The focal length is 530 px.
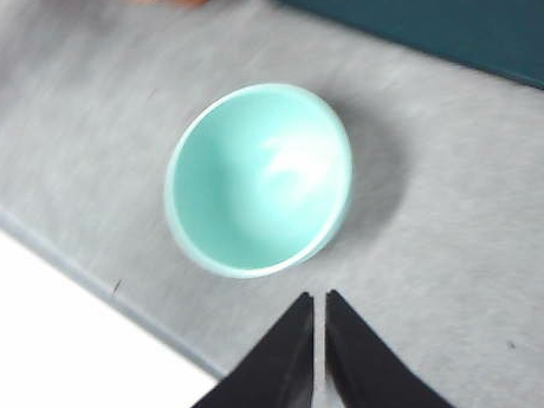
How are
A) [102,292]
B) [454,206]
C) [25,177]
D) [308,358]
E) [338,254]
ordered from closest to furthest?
[308,358], [454,206], [338,254], [102,292], [25,177]

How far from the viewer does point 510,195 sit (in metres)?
0.310

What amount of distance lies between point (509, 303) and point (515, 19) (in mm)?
181

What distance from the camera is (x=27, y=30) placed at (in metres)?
0.525

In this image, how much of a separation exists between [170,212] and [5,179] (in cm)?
21.7

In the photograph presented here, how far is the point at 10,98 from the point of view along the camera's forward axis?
20.05 inches

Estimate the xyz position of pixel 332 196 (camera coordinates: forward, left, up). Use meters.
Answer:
(0.356, -0.041, 0.005)

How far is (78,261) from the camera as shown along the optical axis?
430mm

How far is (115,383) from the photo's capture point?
38.6 centimetres

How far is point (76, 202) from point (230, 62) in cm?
16.8

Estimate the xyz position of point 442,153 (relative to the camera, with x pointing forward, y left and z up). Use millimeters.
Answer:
(332, -109, 32)

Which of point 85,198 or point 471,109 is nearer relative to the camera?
point 471,109

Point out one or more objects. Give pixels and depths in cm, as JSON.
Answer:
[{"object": "teal bowl", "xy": [258, 180], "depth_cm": 38.1}]

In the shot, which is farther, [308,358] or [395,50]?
[395,50]

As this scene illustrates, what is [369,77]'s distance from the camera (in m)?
0.367

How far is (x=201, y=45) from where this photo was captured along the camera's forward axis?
43.5cm

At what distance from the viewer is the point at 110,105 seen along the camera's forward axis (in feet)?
1.503

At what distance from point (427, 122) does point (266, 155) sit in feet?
0.374
